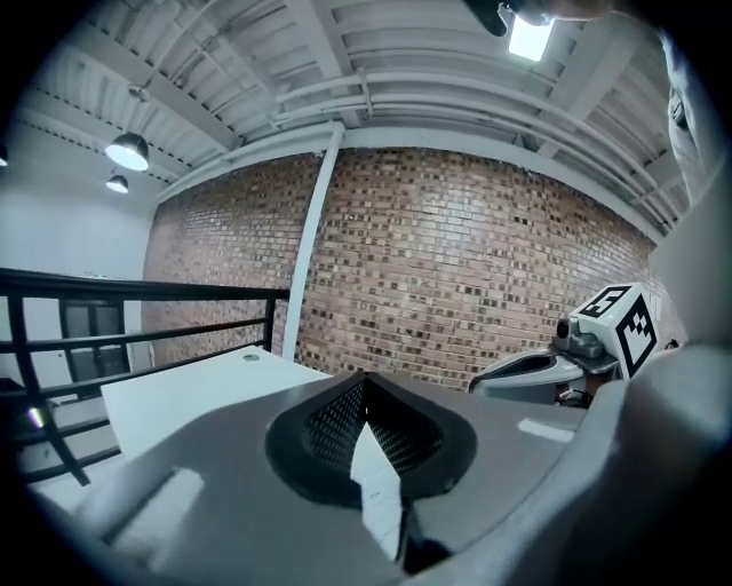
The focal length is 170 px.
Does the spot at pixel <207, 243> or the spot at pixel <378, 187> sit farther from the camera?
spot at pixel <207, 243>
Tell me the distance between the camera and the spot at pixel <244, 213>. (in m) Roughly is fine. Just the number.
1.6
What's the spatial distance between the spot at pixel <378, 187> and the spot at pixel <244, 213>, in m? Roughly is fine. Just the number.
1.5
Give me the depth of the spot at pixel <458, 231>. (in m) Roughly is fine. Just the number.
1.1
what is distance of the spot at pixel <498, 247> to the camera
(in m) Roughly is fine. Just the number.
1.1
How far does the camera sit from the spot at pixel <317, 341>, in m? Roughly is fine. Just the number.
1.3
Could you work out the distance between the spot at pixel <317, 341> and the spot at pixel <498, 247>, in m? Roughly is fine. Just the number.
1.6
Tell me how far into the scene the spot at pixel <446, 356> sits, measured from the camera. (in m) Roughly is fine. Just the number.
1.1
